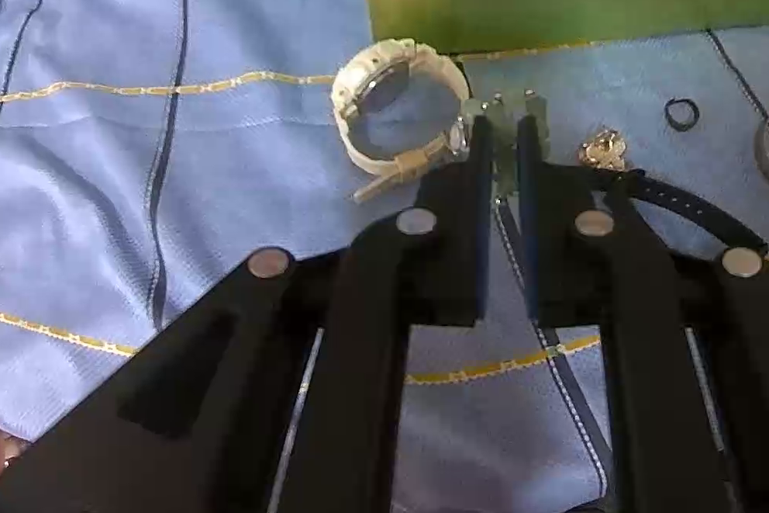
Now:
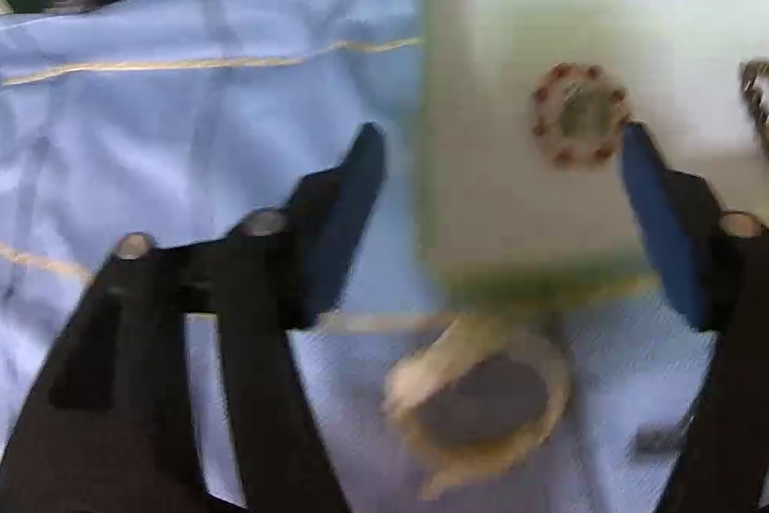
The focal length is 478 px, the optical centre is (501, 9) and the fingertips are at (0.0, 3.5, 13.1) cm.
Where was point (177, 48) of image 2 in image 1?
out of view
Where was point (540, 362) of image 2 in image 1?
[449, 76]
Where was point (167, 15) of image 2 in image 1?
out of view
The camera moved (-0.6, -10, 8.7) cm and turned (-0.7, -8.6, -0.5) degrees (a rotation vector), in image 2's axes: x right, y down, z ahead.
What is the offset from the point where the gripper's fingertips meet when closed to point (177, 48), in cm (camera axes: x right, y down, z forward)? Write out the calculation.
In image 1: out of view, so can't triangulate
Depth by eye ≈ 25.5 cm
Right of the camera ≈ -20.8 cm
Down from the camera ≈ 2.5 cm
Offset = (right, down, depth) − fingertips = (-20.8, 2.5, 25.5) − (0.0, 3.5, 13.1) = (-20.8, -1.0, 12.4) cm
Would the fingertips close on that exact spot? no
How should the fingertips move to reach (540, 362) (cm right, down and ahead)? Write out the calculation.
In image 1: (449, 76)
Lens distortion: too large to triangulate
Depth by eye ≈ 14.0 cm
Right of the camera ≈ 1.4 cm
Down from the camera ≈ 13.0 cm
Offset = (right, down, depth) − fingertips = (1.4, 13.0, 14.0) − (0.0, 3.5, 13.1) = (1.4, 9.5, 0.9) cm
Would the fingertips close on that exact spot? no
